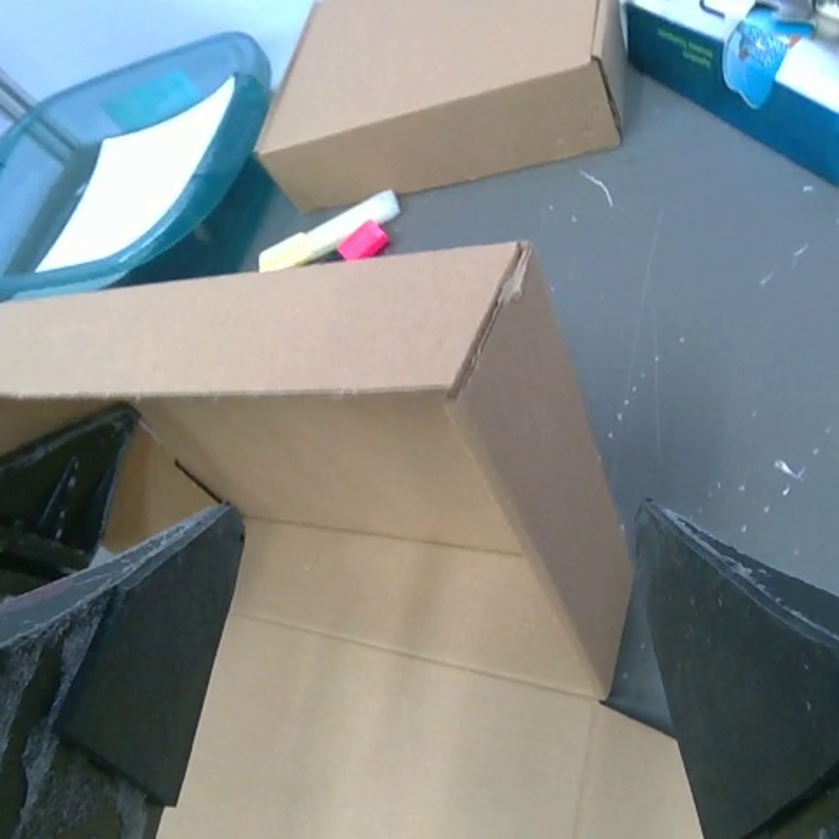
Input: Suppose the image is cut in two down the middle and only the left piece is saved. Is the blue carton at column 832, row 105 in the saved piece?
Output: no
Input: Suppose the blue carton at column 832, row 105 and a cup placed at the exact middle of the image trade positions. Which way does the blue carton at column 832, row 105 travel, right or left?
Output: left
